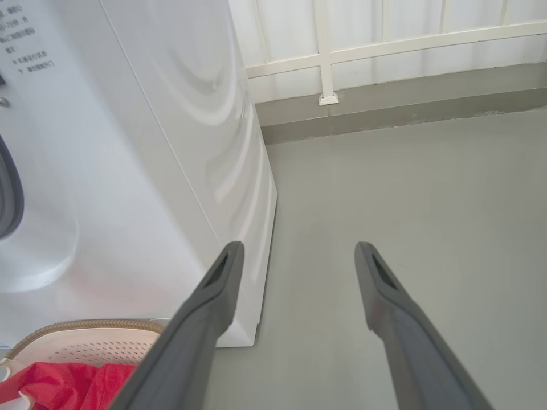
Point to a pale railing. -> (440, 37)
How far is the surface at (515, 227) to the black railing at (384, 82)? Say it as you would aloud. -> not visible
